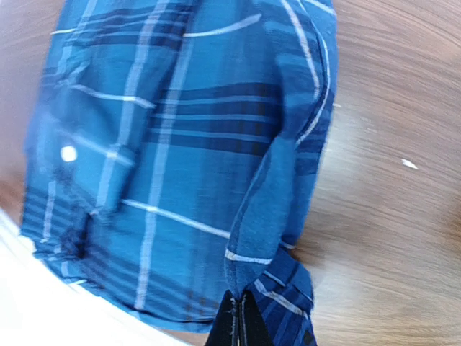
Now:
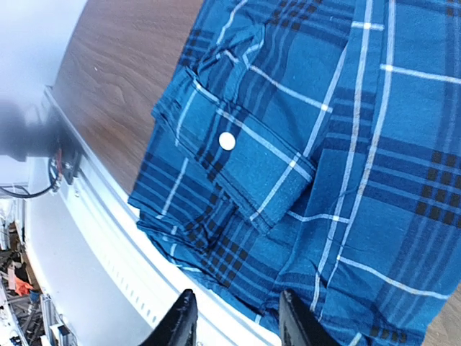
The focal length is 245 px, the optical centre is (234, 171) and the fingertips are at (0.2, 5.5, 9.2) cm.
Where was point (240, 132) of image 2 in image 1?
[74, 143]
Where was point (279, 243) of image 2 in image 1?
[126, 233]
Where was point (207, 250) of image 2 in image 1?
[80, 256]
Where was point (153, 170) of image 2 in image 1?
[33, 199]
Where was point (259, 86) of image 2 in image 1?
[82, 100]
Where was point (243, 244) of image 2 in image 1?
[100, 243]
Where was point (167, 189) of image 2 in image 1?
[43, 213]
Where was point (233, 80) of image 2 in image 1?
[65, 101]
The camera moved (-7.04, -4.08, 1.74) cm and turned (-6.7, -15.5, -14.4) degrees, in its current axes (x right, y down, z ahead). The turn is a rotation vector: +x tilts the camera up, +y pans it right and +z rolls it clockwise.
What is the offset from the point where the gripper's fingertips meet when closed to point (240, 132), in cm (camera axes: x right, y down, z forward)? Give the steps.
Same point in image 1: (74, 143)
Lens distortion: too large to triangulate
Depth by eye ~ 16.8 cm
Right of the camera = (x - centre x) * depth / focal length = (240 - 234) * 16.8 / 245 = 0.4 cm
Down from the camera = (y - centre y) * depth / focal length = (132 - 171) * 16.8 / 245 = -2.7 cm
Offset = (right, down, depth) - fingertips = (0.4, -2.7, 16.8) - (0.2, 5.5, 9.2) = (0.2, -8.2, 7.6) cm
Would closing now pinch that exact spot? no
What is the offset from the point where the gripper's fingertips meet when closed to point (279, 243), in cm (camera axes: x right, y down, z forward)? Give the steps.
Same point in image 1: (126, 233)
Lens distortion: too large to triangulate
Depth by eye ~ 16.6 cm
Right of the camera ~ 3.2 cm
Down from the camera ~ 5.1 cm
Offset = (right, down, depth) - fingertips = (3.2, 5.1, 16.6) - (0.2, 5.5, 9.2) = (3.0, -0.4, 7.4) cm
Would closing now pinch that exact spot? no
